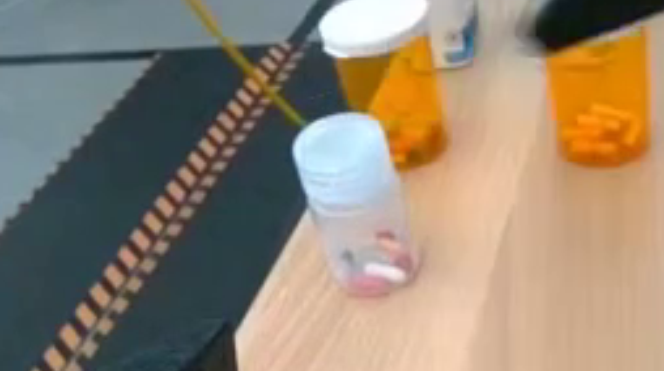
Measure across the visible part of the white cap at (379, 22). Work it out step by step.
Physical size ≈ 4.4 cm
Edge pixels: (320, 34), (427, 13)
Size in the image = √((427 - 320)² + (34 - 13)²) = 109 px
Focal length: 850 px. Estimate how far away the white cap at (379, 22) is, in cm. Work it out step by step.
Depth = focal length × physical size / size in the image = 850 × 4.4 / 109 = 34.3 cm
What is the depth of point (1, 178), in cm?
238.4
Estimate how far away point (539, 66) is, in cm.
41.6
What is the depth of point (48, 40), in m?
3.072
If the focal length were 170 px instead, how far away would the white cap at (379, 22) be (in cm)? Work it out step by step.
Depth = focal length × physical size / size in the image = 170 × 4.4 / 109 = 6.9 cm
